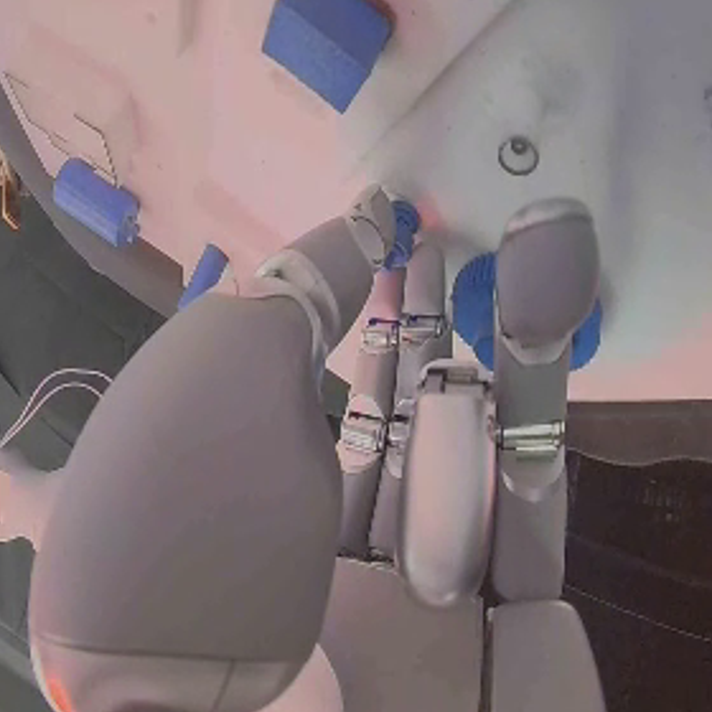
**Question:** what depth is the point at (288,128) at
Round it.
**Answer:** 10 centimetres

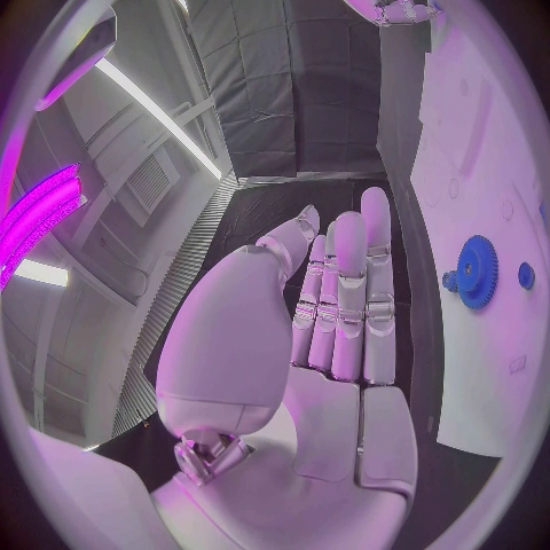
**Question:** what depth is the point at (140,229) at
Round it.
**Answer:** 132 centimetres

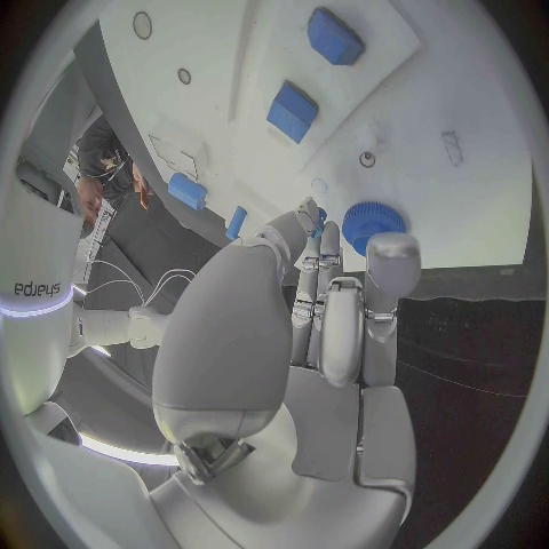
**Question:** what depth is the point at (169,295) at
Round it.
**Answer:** 122 centimetres

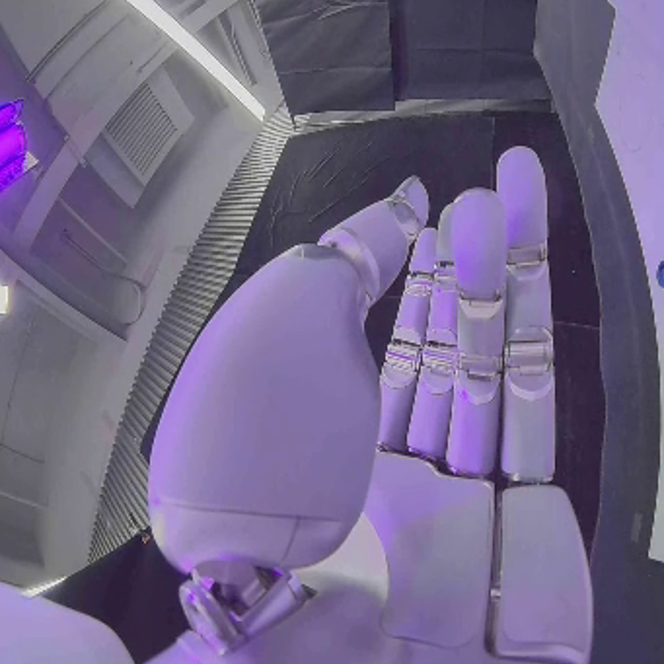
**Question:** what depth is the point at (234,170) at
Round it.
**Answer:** 144 centimetres

